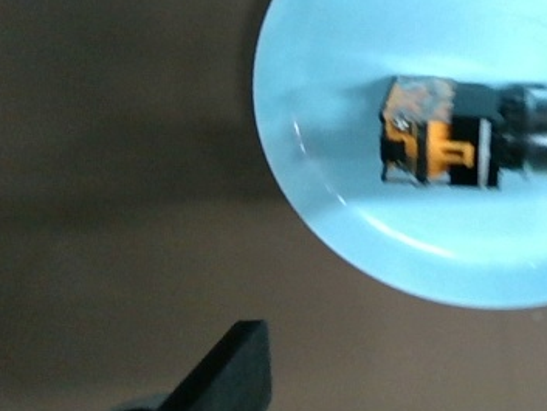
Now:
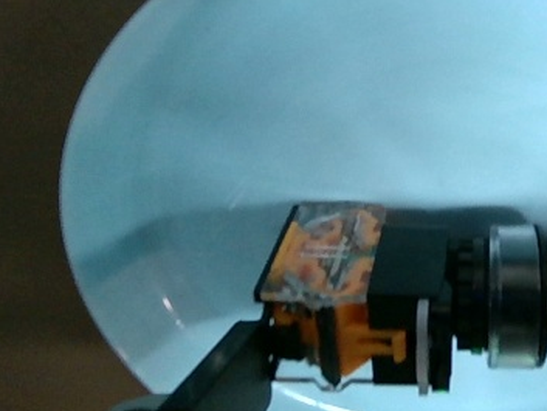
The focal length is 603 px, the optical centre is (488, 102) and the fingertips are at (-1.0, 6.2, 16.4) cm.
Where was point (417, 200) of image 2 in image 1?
[475, 77]
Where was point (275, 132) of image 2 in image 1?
[382, 28]
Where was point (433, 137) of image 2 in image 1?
[486, 32]
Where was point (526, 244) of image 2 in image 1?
out of view
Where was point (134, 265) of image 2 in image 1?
[286, 116]
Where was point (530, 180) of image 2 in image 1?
out of view
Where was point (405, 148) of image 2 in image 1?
[467, 40]
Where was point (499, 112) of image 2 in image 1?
[532, 14]
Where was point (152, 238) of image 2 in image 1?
[298, 99]
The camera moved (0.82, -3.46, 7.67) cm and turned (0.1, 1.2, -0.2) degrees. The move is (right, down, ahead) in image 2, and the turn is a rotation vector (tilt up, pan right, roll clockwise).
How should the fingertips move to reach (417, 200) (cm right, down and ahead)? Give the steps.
In image 1: (475, 77)
Lens distortion: small
Corrected for the turn = (475, 77) rotated by (-0.1, -1.2, 0.2) degrees = (462, 78)
Parallax in y = 78 - 200 = -122 px
Pixels from centre = 78 - 102 = -24 px
Depth = (focal length · move down - pixels from centre · move ahead) / parallax = (603 · (-3.46) - (-24) · 7.67) / (-122) = (-2086.38 - (-184.08)) / (-122) = -1902.3 / (-122) = 15.6 cm
Right of the camera = (x - centre x) · depth / focal length = (417 - 488) · 15.6 / 603 = -1.8 cm
Down from the camera = (y - centre y) · depth / focal length = (200 - 102) · 15.6 / 603 = 2.5 cm
Offset = (right, down, depth) - fingertips = (-1.8, 2.5, 15.6) - (-1.0, 6.2, 16.4) = (-0.8, -3.7, -0.8) cm
If I closed now, would that point be between the fingertips? no
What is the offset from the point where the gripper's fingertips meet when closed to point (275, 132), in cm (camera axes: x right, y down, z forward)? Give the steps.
In image 1: (382, 28)
Lens distortion: small
Corrected for the turn = (382, 28) rotated by (-0.1, -1.2, 0.2) degrees = (369, 28)
Parallax in y = 28 - 132 = -104 px
Pixels from centre = 28 - 102 = -74 px
Depth = (focal length · move down - pixels from centre · move ahead) / parallax = (603 · (-3.46) - (-74) · 7.67) / (-104) = (-2086.38 - (-567.58)) / (-104) = -1518.8 / (-104) = 14.6 cm
Right of the camera = (x - centre x) · depth / focal length = (275 - 488) · 14.6 / 603 = -5.2 cm
Down from the camera = (y - centre y) · depth / focal length = (132 - 102) · 14.6 / 603 = 0.7 cm
Offset = (right, down, depth) - fingertips = (-5.2, 0.7, 14.6) - (-1.0, 6.2, 16.4) = (-4.2, -5.5, -1.8) cm
If I closed now, would that point be between the fingertips? no
